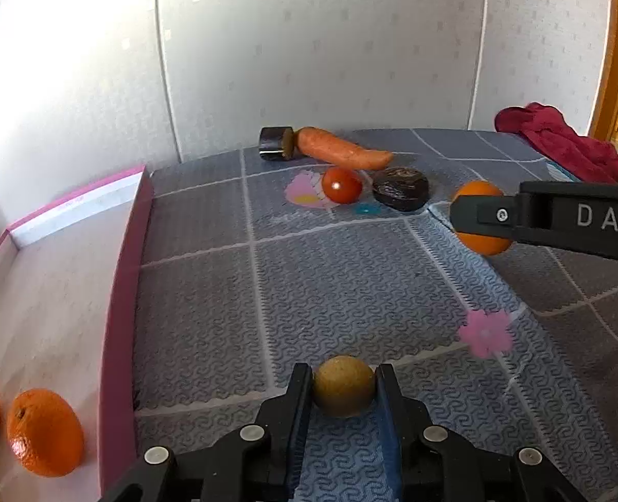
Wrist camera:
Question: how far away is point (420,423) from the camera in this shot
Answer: 7.3 cm from the camera.

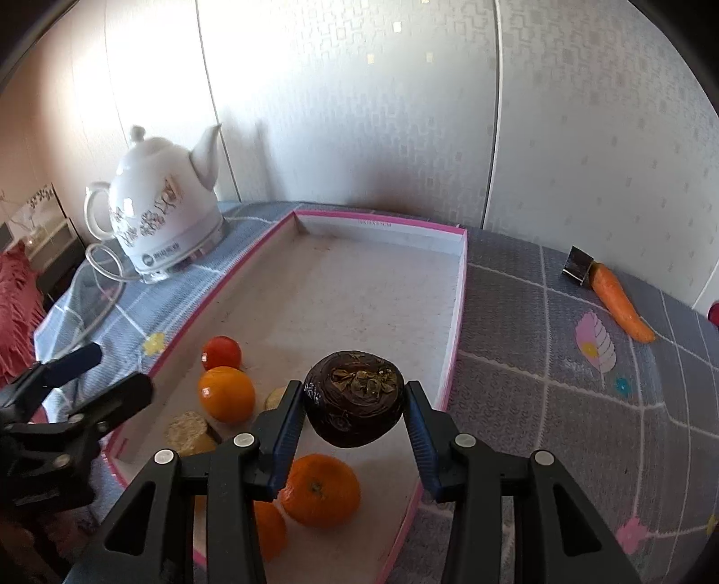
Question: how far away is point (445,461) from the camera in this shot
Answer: 6.7 cm from the camera.

